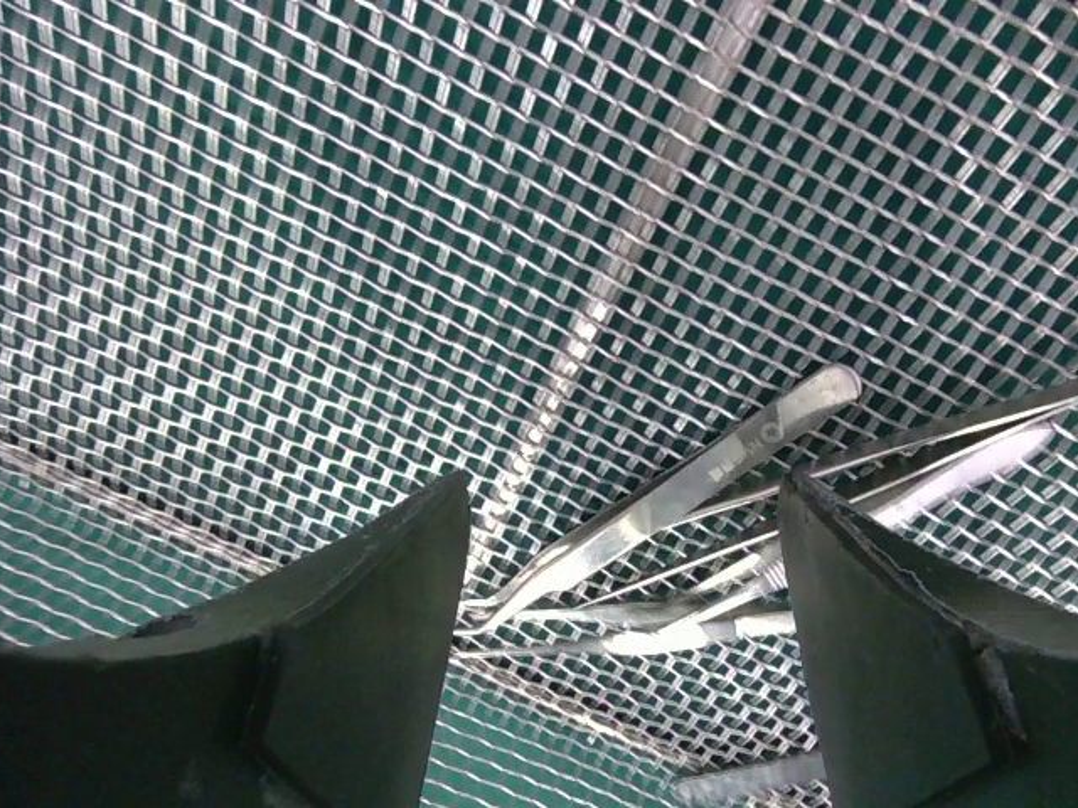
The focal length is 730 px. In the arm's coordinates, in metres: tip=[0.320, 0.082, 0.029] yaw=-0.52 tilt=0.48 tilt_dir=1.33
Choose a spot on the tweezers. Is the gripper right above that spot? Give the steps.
Tweezers: pixel (711, 472)
Going straight down, the gripper lands at: (634, 448)
Gap right in the picture: about 0.018 m
Gap up in the picture: about -0.005 m
Picture right, in the arm's axes = (cos(yaw), sin(yaw)) = (cos(-0.52), sin(-0.52)) = (0.868, -0.497)
Picture up, in the arm's axes = (-sin(yaw), cos(yaw)) = (0.497, 0.868)
Move = gap right * picture right + gap up * picture up = 0.018 * (0.868, -0.497) + (-0.005) * (0.497, 0.868) = (0.013, -0.013) m
New position = tip + move = (0.320, 0.082) + (0.013, -0.013) = (0.333, 0.069) m
Distance to move = sqrt(0.013^2 + (-0.013)^2) = 0.018 m
Lined up (within 0.02 m)? 0.018 < 0.02, so yes
